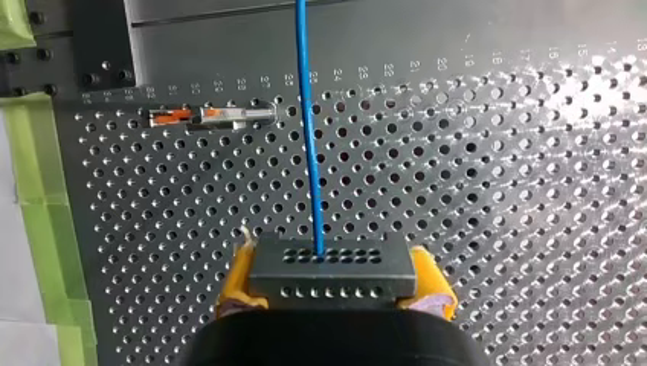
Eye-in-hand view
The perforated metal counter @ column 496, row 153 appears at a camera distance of 0.36 metres.
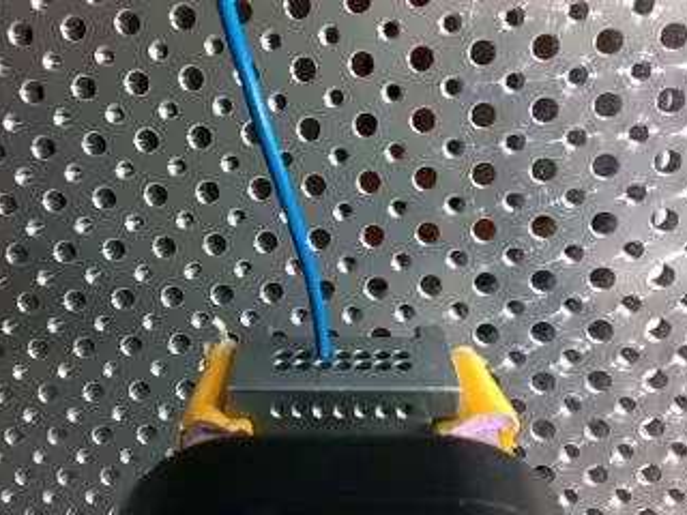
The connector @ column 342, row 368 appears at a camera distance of 0.11 metres.
